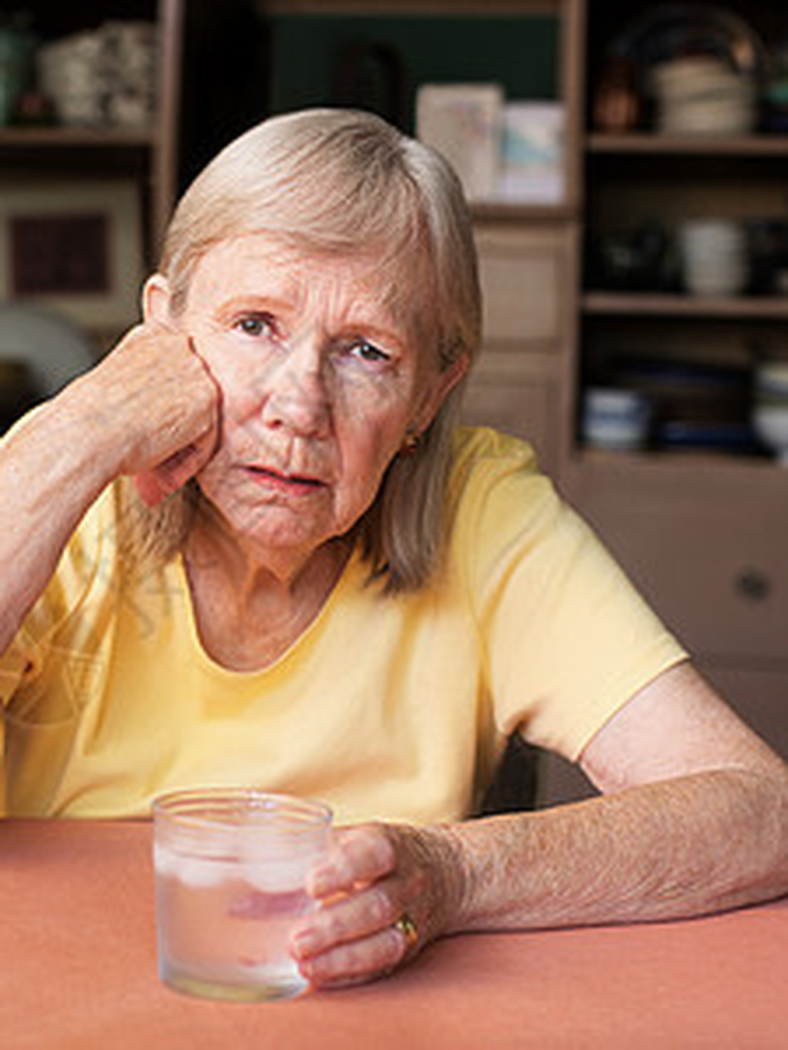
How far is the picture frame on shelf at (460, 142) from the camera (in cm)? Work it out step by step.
Edges: (471, 84), (471, 202)
Real size ≈ 22.4 cm
Apparent size = 202 − 84 = 118 px
Focal length ≈ 1870 px
Distance = focal length × real size / apparent size = 1870 × 22.4 / 118 = 355.0 cm
